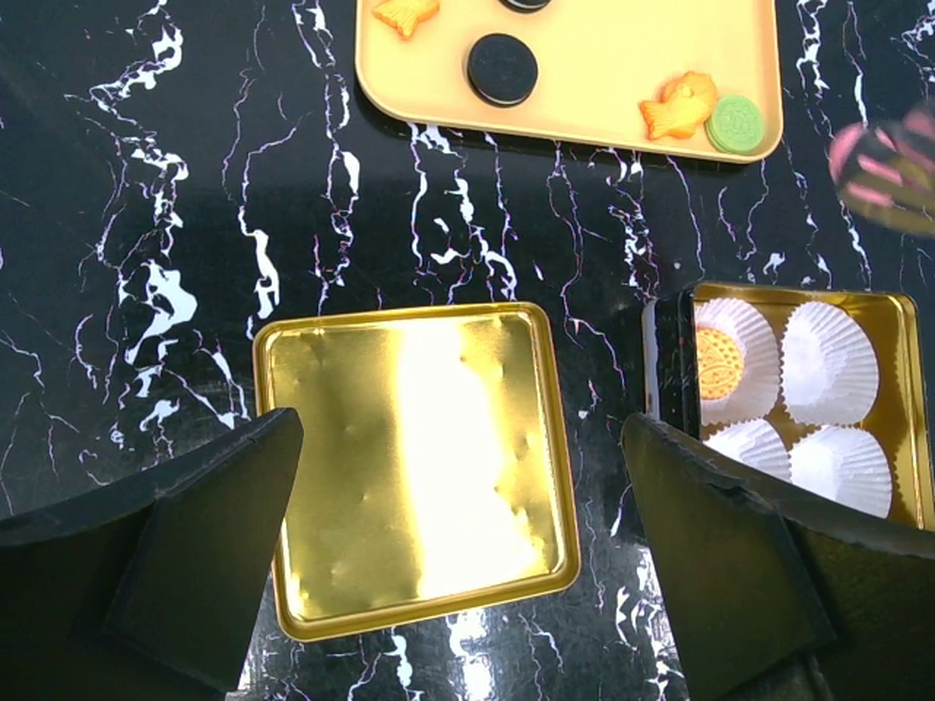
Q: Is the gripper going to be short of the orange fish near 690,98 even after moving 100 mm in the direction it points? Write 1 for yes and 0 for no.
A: 1
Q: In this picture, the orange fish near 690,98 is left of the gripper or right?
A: For alignment with the orange fish near 690,98, the direction of travel is right.
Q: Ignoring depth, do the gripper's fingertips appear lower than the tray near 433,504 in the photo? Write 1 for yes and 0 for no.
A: 0.
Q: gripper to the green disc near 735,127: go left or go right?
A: To line up with the green disc near 735,127, the gripper must shift right.
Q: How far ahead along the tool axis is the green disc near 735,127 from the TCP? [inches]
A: In the pointing direction, the distance still to close between the jaws and the green disc near 735,127 is 12.1 in.
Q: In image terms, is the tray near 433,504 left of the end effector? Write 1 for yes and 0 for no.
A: 1
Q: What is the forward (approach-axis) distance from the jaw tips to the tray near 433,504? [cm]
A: In the gripper's forward direction, the gap from the tips to the tray near 433,504 measures 6.9 cm.
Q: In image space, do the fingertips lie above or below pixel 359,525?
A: In the picture, the fingertips are above pixel 359,525.
